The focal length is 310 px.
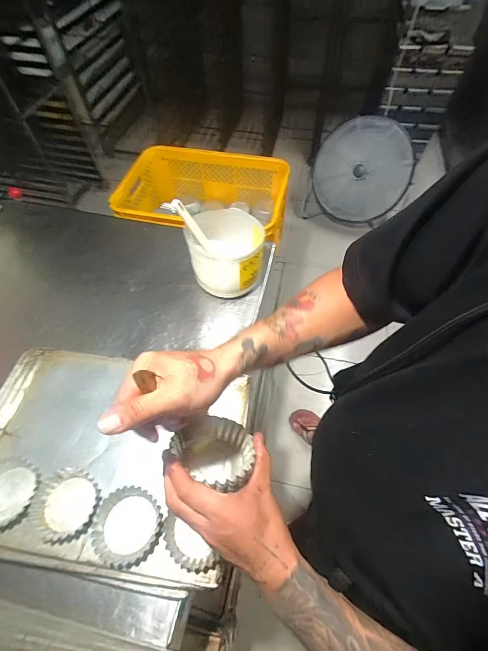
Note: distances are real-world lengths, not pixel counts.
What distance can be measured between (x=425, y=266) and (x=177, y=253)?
0.67 m

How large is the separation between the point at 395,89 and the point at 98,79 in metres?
1.90

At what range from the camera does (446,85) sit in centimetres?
193.1

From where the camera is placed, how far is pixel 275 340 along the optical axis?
34.6cm

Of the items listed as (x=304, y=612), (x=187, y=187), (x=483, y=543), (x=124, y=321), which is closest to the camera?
(x=483, y=543)

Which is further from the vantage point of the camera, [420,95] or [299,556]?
[420,95]

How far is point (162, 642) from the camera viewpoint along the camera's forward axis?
0.45 meters

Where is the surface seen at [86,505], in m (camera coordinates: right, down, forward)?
(-0.257, 0.292, 0.509)

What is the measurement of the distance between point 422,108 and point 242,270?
2106mm

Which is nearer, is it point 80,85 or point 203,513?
point 203,513

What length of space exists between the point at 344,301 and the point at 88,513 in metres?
0.51

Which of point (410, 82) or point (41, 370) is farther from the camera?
point (410, 82)

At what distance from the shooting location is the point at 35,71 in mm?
1614

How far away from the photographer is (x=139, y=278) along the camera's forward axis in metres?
0.79

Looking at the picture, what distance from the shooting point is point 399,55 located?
1688 mm

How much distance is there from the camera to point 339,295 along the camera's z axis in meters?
0.37

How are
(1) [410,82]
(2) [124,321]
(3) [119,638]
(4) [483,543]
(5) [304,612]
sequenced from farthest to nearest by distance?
(1) [410,82] → (2) [124,321] → (3) [119,638] → (5) [304,612] → (4) [483,543]

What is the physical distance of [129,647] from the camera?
1.440ft

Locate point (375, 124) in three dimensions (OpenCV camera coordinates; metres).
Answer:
(0.693, -1.055, 1.646)

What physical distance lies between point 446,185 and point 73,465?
0.66 m

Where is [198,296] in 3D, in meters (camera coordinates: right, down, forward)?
(-0.111, -0.069, 0.760)

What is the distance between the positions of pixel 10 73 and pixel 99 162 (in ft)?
2.39

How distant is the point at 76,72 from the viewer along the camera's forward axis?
2.00m
